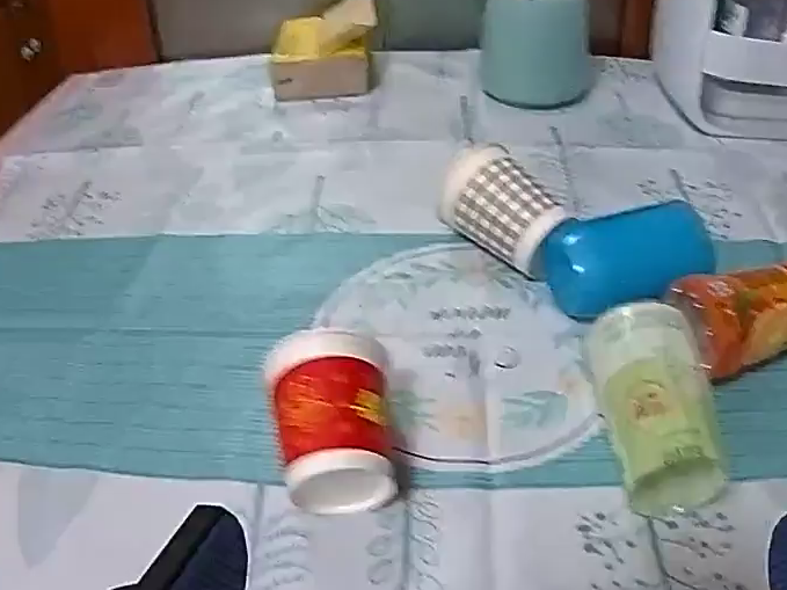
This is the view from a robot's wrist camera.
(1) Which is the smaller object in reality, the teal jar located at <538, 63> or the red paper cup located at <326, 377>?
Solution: the red paper cup
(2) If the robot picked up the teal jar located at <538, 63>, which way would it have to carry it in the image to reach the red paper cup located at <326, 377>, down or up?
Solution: down
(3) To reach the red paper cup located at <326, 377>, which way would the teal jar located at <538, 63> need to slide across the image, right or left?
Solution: left
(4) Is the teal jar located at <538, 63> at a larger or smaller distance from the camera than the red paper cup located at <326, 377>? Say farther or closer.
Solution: farther
